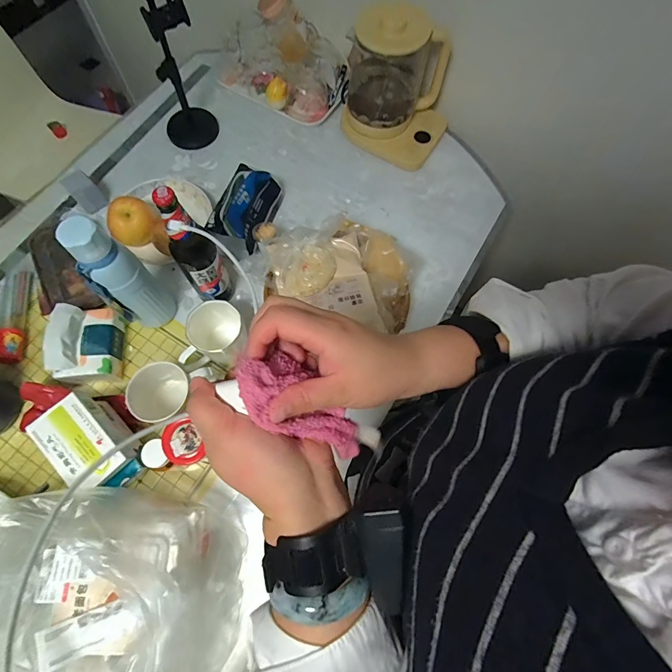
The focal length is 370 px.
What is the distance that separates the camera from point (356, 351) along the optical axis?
255 millimetres

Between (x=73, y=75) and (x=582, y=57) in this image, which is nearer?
(x=582, y=57)

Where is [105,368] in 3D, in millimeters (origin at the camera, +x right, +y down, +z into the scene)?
(-377, 54, 592)

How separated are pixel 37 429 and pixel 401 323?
1.871ft

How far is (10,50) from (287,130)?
0.939m

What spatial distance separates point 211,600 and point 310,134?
2.875ft

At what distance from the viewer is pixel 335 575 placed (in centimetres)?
23.0

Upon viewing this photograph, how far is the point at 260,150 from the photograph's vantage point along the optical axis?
800 mm

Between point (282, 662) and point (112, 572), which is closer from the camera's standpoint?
point (282, 662)

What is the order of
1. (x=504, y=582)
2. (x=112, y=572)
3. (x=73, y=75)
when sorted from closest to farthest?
(x=504, y=582) < (x=112, y=572) < (x=73, y=75)

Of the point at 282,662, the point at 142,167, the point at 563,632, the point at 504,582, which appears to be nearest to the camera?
the point at 563,632

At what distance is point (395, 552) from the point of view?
22.6 cm

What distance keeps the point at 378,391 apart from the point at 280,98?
2.602ft

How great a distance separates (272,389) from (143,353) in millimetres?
519

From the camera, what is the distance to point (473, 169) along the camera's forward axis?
817 millimetres

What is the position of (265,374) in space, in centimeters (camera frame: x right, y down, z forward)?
(-4.7, 2.6, 24.6)

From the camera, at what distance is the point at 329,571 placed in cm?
22.8

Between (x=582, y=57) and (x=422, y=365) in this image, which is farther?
(x=582, y=57)

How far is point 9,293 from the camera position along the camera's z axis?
0.664 m

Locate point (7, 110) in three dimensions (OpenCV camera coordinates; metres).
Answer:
(-0.994, -0.684, 1.076)

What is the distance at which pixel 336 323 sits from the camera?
0.844 feet

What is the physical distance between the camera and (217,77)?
2.738 ft

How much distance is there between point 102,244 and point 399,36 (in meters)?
0.610
